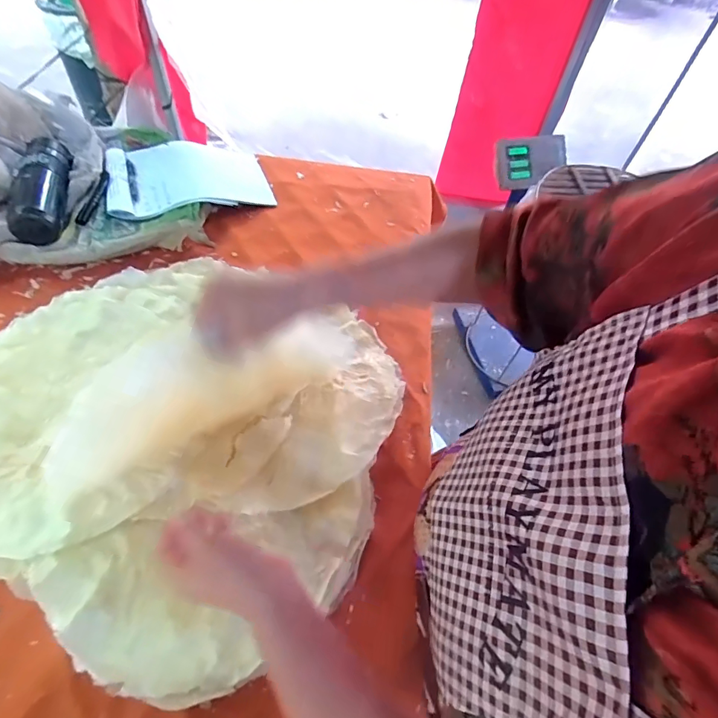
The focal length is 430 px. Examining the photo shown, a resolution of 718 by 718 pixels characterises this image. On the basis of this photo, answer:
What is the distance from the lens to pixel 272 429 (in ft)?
1.894

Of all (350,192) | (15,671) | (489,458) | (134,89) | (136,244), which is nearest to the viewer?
(489,458)

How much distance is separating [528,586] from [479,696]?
7.0 centimetres

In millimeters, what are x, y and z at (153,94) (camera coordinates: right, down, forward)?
(-808, -1038, 1692)

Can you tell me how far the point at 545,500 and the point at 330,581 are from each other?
0.342 meters

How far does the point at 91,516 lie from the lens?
0.502 metres

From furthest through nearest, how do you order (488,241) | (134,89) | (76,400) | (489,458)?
(134,89) → (76,400) → (488,241) → (489,458)

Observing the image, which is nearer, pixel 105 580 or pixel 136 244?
pixel 105 580

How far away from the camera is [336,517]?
53.1 cm

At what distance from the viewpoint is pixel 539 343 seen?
1.342ft

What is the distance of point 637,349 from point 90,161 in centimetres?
98.2

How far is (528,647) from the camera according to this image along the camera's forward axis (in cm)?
22.3

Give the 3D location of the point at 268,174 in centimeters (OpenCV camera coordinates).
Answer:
(-20.4, -41.7, 97.2)

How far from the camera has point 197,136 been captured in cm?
224.5

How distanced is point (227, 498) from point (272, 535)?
0.069 m

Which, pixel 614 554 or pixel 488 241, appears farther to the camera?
pixel 488 241

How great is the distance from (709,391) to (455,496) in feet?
0.586

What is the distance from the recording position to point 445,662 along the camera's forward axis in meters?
0.270

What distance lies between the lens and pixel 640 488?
0.193 meters

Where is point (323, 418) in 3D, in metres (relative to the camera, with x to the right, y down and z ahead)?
(-0.048, 0.081, 0.590)

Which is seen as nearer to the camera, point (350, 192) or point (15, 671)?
point (15, 671)

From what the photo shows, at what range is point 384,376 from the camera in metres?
0.645

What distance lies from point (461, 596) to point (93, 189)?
908 mm
